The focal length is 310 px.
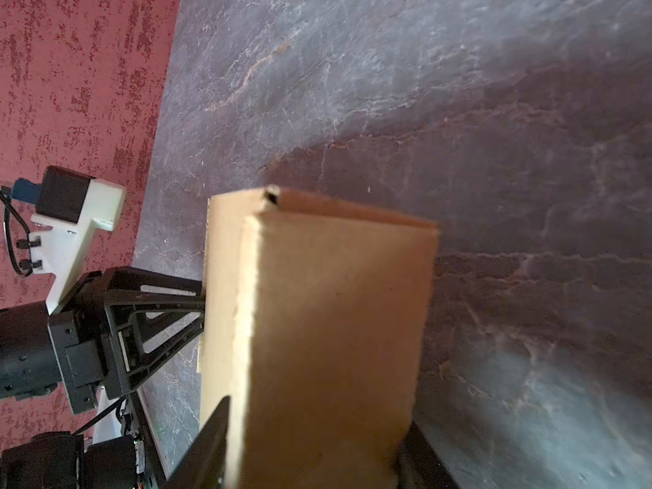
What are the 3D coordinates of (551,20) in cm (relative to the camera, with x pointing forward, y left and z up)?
(13.3, -9.4, 8.8)

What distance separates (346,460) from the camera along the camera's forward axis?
0.219ft

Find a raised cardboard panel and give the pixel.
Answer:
(335, 327)

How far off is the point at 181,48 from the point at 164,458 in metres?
0.555

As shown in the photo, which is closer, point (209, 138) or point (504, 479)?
point (504, 479)

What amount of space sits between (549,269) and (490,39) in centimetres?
10.3

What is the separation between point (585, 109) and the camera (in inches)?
4.89

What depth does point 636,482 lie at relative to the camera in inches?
4.28

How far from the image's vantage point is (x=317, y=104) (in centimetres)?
23.2

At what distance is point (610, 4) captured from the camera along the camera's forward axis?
12.1 cm

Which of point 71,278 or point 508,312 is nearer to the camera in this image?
point 508,312

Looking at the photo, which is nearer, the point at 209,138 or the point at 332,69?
the point at 332,69

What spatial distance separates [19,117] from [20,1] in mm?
156

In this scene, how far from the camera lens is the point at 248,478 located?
6.0 centimetres

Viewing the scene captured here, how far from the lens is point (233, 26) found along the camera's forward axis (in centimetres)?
34.4

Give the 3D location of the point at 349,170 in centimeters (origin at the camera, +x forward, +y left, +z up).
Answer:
(20.5, -1.4, 4.6)

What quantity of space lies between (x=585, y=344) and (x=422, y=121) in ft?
0.385

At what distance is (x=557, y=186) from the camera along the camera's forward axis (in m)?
0.128
